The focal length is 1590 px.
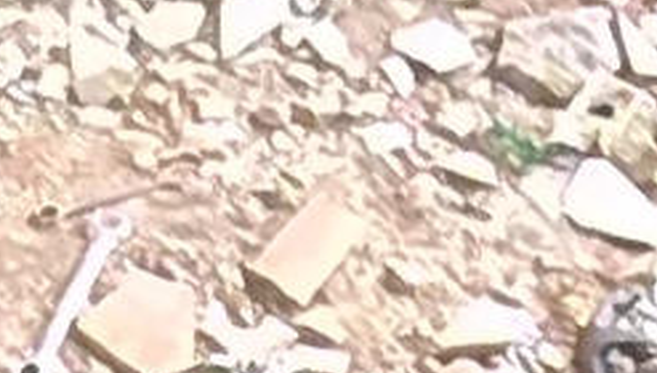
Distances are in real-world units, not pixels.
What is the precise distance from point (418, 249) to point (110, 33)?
0.332 metres

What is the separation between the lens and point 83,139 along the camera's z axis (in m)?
1.199

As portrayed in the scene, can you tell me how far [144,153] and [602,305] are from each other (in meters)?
0.358

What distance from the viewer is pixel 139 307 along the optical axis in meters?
1.073

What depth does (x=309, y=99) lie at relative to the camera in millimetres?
1254

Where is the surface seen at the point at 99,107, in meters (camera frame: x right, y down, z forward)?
(-0.176, -0.060, 1.227)

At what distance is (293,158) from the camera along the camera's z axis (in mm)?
1209

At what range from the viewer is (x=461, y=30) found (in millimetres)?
1314

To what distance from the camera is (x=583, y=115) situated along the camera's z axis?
1234mm

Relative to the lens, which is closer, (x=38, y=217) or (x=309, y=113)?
(x=38, y=217)

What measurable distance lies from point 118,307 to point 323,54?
0.318 metres

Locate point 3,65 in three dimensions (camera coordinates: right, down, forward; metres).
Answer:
(-0.253, -0.095, 1.249)

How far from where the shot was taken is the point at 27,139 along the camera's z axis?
1.191 metres

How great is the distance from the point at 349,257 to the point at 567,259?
15.7cm

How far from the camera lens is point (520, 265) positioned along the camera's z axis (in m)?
1.133

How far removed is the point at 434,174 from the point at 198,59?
22.2 cm

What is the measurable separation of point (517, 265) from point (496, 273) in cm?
1.8

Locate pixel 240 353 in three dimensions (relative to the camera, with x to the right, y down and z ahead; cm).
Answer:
(-5.8, 11.0, 105.1)

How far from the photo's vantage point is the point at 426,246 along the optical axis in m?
1.146
